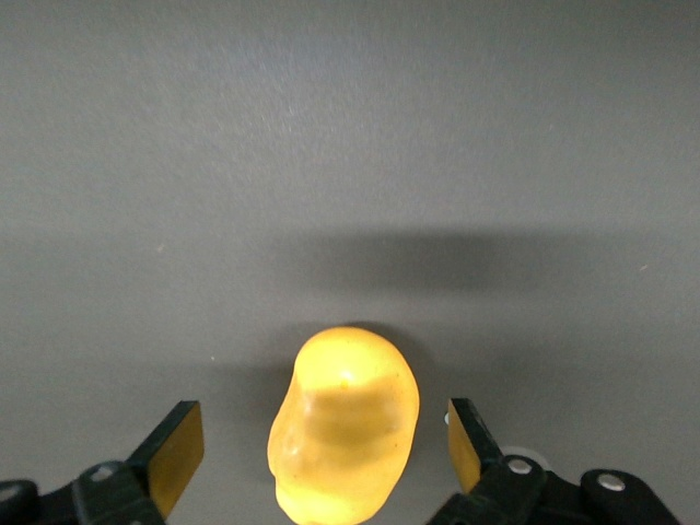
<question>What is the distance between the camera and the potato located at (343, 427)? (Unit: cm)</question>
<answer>17.3</answer>
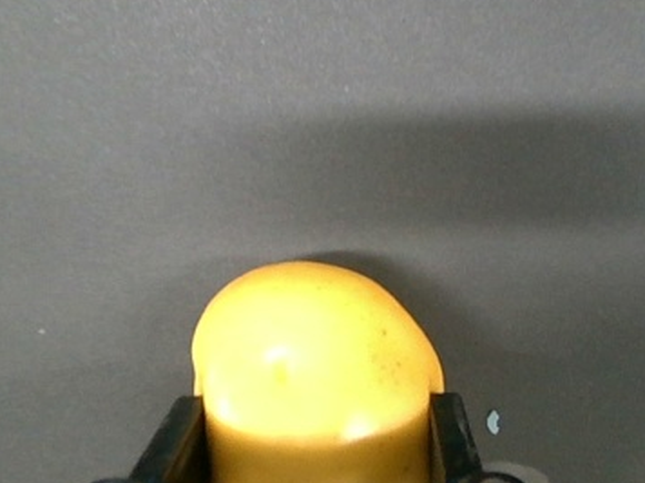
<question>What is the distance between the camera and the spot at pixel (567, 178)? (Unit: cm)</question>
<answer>17.3</answer>
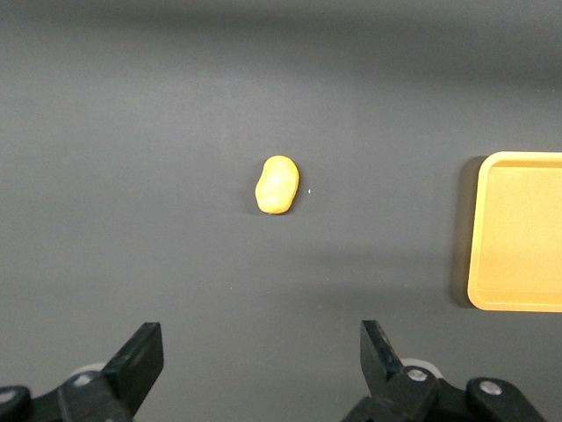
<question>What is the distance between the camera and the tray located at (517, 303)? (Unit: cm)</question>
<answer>55.8</answer>
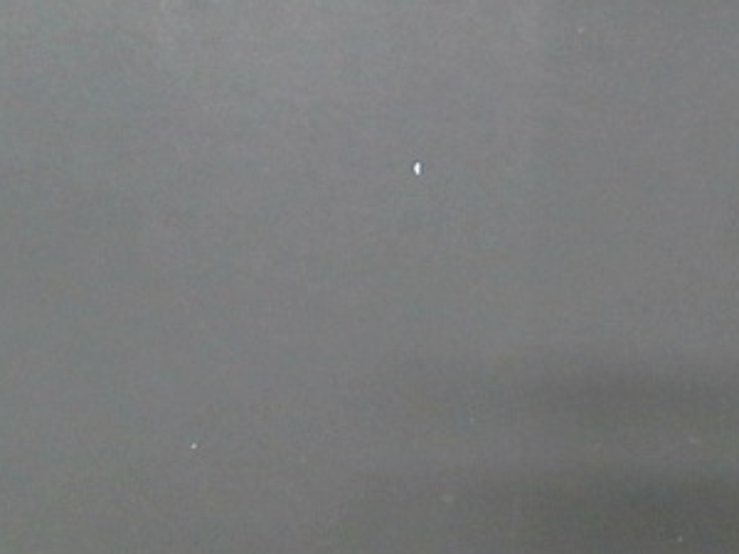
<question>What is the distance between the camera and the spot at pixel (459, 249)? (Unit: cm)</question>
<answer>56.5</answer>
